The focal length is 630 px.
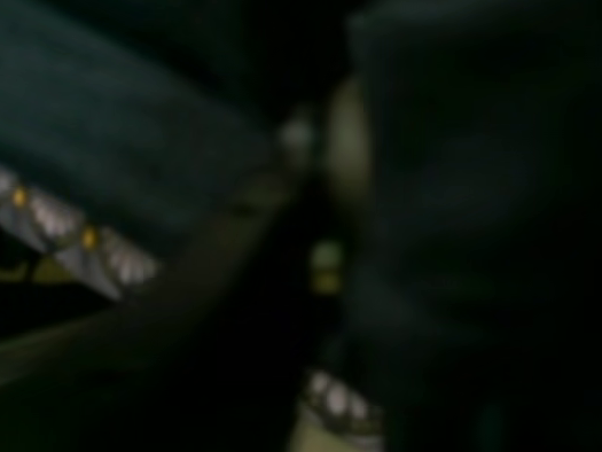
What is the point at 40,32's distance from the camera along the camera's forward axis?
16.5 cm

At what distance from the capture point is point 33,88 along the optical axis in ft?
0.550

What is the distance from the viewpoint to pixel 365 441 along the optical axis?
0.139 meters

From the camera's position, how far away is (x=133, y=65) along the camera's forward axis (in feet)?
0.495

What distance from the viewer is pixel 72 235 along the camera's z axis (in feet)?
0.643

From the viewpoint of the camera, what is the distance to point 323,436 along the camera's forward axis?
0.468ft
